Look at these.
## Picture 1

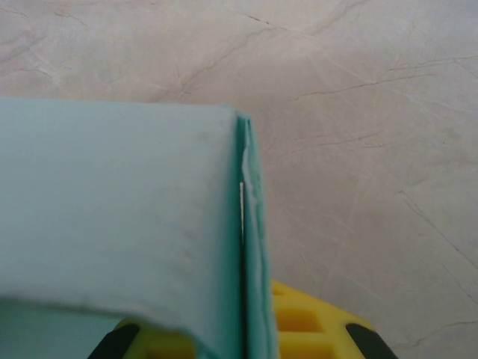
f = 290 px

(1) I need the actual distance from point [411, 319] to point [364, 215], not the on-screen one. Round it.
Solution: 0.04 meters
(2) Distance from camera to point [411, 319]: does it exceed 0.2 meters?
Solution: no
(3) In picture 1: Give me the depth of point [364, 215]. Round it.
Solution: 0.13 meters
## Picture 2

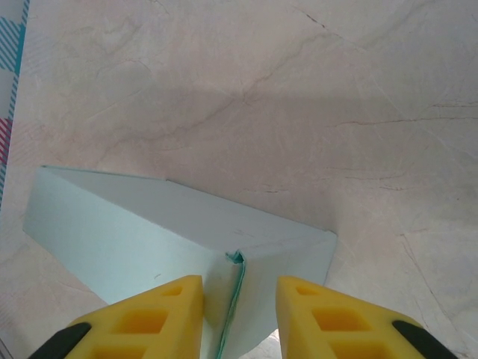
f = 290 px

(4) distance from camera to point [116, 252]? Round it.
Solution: 0.12 meters
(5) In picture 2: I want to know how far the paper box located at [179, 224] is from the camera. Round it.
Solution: 0.11 meters
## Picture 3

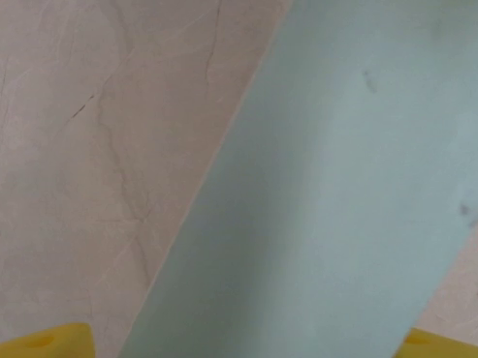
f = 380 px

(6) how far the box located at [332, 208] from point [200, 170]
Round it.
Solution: 0.12 meters
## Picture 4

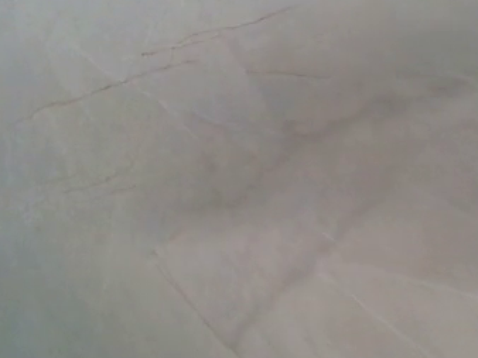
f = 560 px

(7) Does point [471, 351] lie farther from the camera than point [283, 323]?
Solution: no
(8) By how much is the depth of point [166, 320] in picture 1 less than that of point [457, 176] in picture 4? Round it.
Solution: 0.09 meters
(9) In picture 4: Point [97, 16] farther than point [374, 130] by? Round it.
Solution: 0.04 meters
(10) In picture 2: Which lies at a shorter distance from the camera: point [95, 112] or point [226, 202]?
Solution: point [226, 202]
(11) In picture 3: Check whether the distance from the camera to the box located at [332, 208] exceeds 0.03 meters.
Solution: yes
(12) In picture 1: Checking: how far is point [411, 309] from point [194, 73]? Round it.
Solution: 0.17 meters
